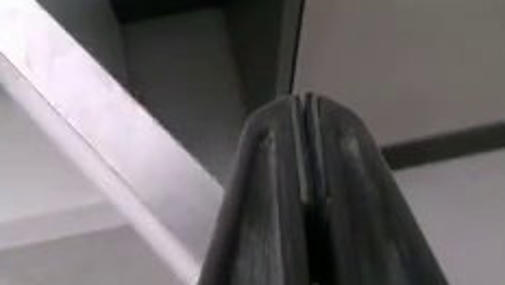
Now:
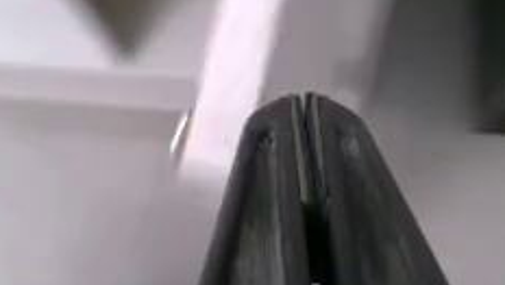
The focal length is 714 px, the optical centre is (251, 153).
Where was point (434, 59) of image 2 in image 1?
[207, 138]
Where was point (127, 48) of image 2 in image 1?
out of view
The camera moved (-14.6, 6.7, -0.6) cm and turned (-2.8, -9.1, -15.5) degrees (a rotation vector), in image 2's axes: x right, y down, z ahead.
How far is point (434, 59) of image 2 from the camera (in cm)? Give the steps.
In image 1: (207, 138)
Lens distortion: small
Without the rotation = (207, 138) rotated by (2.8, 9.1, 15.5) degrees = (330, 107)
Shift in x = 330 - 434 = -104 px
Pixels from centre = 330 - 251 = 79 px
Depth = (focal length * move right - pixels from centre * move ahead) / shift = (714 * (-14.6) - 79 * (-0.6)) / (-104) = (-10424.4 - (-47.4)) / (-104) = -10377 / (-104) = 99.8 cm
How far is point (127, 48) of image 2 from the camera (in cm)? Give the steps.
In image 1: out of view, so can't triangulate
Depth by eye ~ 86.5 cm
